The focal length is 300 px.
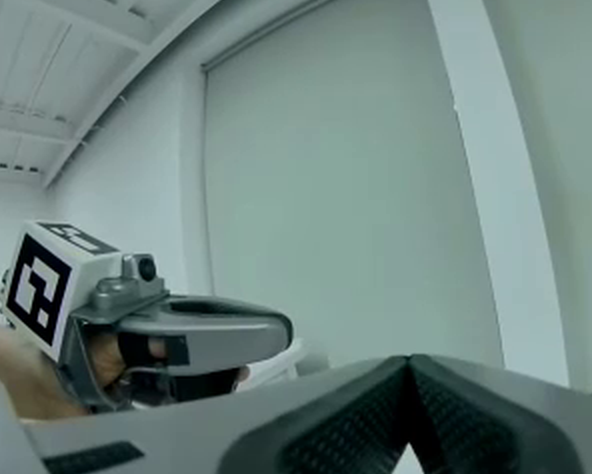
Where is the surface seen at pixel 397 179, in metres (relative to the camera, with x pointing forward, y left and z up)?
(1.078, -0.368, 0.216)

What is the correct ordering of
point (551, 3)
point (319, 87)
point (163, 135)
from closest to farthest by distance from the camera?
point (551, 3), point (319, 87), point (163, 135)

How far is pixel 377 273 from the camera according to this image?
1.15 meters

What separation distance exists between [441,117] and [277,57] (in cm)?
95.5

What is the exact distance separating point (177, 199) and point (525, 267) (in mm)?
1664

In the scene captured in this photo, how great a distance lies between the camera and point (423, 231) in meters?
1.02

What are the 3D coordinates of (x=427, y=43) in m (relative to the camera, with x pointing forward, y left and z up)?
(0.969, -0.465, 0.772)

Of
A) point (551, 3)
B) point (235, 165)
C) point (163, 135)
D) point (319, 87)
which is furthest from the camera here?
point (163, 135)

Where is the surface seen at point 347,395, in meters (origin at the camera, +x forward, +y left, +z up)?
(0.085, -0.012, -0.046)

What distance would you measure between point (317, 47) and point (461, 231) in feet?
3.56

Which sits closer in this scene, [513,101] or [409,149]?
[513,101]

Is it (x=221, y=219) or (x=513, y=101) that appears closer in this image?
(x=513, y=101)

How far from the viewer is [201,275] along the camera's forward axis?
1732 millimetres

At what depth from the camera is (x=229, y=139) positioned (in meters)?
1.68

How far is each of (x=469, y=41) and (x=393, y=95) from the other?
367 mm

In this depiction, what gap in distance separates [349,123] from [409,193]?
1.326 feet

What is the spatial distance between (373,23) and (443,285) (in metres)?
1.15

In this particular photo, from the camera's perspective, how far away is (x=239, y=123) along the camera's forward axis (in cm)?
163.1

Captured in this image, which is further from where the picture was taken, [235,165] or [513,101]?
[235,165]

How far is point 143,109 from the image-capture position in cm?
206.2

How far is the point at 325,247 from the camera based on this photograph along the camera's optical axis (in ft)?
4.26

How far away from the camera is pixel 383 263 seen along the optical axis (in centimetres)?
113.2

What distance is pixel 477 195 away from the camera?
2.603 feet
